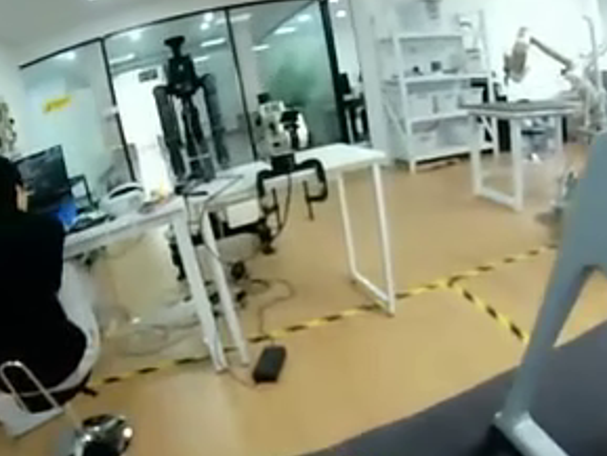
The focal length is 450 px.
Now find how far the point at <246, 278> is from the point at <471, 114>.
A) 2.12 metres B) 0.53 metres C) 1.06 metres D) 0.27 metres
A
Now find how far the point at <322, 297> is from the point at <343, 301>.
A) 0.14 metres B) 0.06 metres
A
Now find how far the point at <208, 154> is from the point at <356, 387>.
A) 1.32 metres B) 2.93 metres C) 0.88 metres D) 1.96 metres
D
